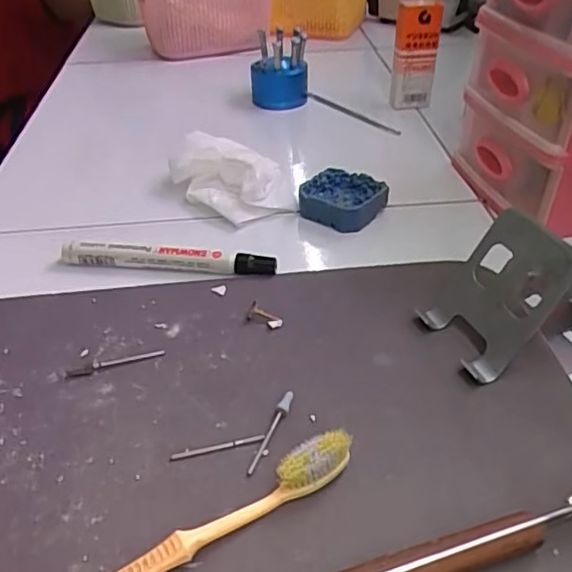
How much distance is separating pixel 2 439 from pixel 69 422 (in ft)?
0.104

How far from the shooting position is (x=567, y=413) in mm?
291

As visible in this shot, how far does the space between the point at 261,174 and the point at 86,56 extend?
1.593 ft

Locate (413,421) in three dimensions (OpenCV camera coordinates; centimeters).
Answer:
(6.2, 6.6, 29.0)

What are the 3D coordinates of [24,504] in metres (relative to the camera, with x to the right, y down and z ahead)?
(-0.114, 0.095, 0.257)

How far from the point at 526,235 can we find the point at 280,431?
0.161 m

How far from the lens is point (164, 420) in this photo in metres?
0.292

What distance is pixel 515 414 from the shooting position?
0.292 m

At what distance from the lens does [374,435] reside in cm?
28.3

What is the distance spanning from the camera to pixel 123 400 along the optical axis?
0.997 ft

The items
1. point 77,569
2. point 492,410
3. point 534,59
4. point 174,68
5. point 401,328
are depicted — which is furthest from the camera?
point 174,68

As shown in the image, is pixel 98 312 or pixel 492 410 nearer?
pixel 492 410

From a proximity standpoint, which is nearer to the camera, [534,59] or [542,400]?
[542,400]

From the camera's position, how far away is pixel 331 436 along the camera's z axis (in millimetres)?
259

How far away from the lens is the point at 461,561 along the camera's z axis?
222mm

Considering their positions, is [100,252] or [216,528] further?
[100,252]

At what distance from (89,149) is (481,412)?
0.879 metres

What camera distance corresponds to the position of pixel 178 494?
261 millimetres

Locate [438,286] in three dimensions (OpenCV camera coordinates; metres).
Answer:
(0.092, 0.000, 0.360)

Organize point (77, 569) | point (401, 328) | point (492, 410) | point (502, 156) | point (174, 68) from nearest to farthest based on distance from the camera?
point (77, 569), point (492, 410), point (401, 328), point (502, 156), point (174, 68)

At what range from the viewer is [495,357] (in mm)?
310

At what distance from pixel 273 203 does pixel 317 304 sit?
0.111 meters

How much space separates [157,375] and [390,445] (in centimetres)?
12.7
